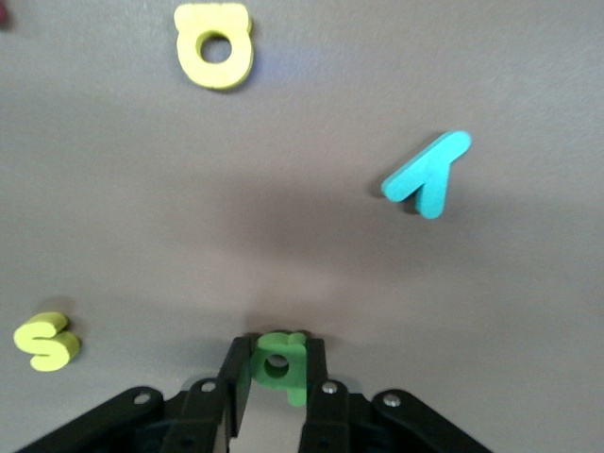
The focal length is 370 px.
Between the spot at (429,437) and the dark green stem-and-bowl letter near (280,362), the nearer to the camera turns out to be the spot at (429,437).
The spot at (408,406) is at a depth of 4.2 inches.
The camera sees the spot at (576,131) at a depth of 5.3 inches.
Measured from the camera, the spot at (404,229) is 5.8 inches away.
